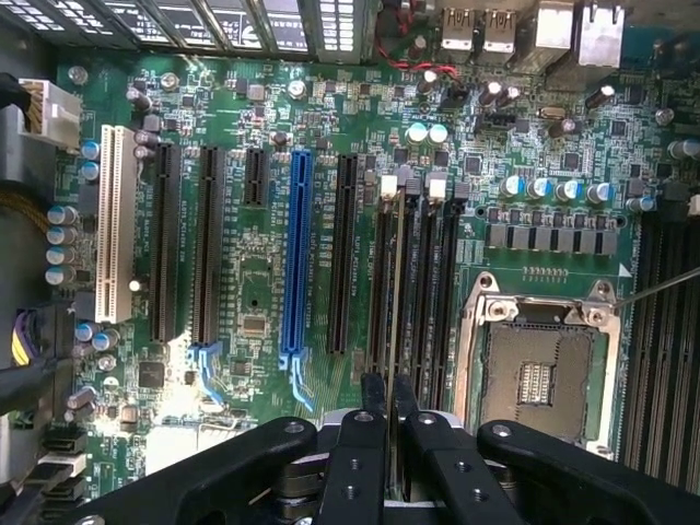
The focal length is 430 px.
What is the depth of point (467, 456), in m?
0.09
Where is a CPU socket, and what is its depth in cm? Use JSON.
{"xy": [536, 377], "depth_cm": 20.2}
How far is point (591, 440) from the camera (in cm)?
20.5
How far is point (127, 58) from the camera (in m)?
0.19
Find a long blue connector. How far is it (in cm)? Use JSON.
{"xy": [296, 253], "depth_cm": 19.3}
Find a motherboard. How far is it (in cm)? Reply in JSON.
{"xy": [253, 283], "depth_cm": 19.9}
